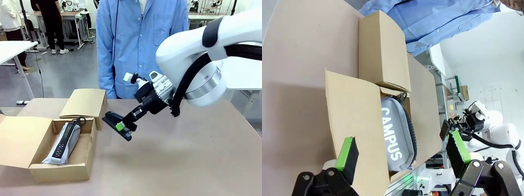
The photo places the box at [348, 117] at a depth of 0.245 m.
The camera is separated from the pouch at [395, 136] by 0.405 m.
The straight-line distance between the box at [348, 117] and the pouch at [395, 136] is 0.190 m.
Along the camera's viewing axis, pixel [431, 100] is 1.089 m out.
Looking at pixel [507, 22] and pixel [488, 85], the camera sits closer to pixel [507, 22].
